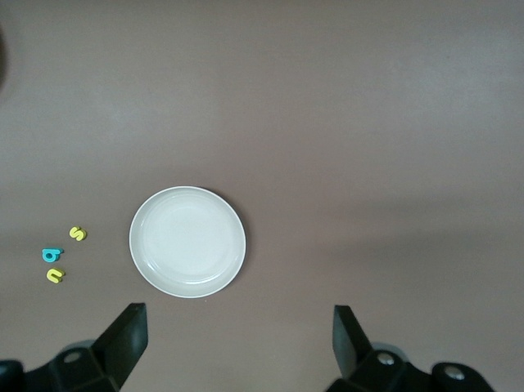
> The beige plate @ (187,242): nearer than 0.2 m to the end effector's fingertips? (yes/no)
No
